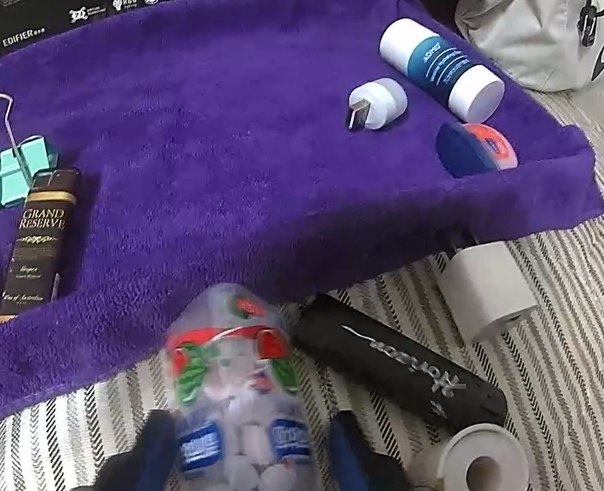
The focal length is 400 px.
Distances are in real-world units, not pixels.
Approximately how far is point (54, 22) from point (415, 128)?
297mm

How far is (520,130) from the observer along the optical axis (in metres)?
0.20

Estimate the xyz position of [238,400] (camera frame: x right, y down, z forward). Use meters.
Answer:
(-0.015, 0.037, 0.091)

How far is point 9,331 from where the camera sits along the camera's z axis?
0.09 metres

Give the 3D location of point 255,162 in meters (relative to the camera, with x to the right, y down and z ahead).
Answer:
(-0.020, -0.038, 0.176)

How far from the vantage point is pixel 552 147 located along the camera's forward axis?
0.595ft

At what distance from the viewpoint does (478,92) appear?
19.3cm

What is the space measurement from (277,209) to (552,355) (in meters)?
0.13

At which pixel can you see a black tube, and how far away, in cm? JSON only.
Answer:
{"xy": [395, 368], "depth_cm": 12.1}

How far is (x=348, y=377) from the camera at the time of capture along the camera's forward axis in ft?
0.42

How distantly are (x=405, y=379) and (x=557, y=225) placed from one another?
0.424ft

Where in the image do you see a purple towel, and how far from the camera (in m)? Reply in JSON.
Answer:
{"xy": [232, 179], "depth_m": 0.169}

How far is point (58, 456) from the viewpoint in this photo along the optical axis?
9.9 cm

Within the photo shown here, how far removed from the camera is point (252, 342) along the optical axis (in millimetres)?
100

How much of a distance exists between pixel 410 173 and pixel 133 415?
15.6 centimetres

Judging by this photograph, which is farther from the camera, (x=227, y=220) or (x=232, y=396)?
(x=227, y=220)

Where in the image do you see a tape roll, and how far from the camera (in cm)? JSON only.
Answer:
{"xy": [486, 469], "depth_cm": 8.9}

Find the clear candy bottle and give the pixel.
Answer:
(242, 446)

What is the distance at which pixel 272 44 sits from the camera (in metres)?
0.25

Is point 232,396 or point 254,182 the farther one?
point 254,182

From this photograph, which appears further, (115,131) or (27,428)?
(115,131)
